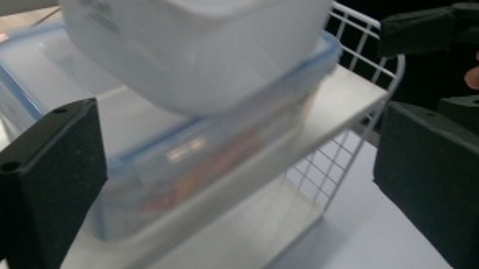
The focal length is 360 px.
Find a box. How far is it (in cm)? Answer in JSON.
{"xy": [196, 9], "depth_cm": 12.9}
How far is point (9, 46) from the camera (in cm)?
18.9
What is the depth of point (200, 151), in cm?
17.0
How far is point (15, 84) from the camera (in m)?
0.17
